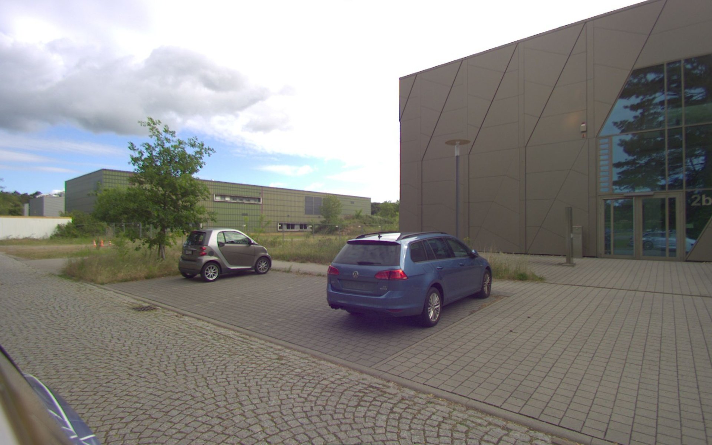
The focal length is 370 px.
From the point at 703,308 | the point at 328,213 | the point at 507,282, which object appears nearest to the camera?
the point at 703,308

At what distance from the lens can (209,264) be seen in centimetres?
1108

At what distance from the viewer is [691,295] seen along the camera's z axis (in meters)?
7.95

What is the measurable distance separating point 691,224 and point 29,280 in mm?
22746

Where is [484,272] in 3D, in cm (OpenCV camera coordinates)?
(285, 105, 784)

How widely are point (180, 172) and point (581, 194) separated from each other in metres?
16.7

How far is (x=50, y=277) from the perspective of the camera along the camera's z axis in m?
12.5

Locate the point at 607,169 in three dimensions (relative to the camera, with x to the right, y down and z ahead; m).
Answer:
(10.49, -2.06, 15.07)

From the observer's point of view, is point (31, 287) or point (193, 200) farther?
point (193, 200)

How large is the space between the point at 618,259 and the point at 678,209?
2.63 metres

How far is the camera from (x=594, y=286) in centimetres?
917

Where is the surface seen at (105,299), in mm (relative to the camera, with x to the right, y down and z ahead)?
(-5809, 1801, 8782)

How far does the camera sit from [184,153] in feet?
45.8

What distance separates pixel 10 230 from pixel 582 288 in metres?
50.2

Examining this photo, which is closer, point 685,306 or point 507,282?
point 685,306

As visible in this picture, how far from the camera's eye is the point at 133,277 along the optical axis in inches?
455

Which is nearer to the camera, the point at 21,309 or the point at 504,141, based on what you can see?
the point at 21,309

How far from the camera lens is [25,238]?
39.0m

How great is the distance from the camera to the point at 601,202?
15263 millimetres

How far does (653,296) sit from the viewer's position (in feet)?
25.4

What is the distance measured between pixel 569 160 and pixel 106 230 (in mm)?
45237

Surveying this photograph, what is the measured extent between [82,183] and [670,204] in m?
77.2

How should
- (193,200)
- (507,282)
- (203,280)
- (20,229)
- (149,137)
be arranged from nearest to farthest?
(507,282), (203,280), (149,137), (193,200), (20,229)
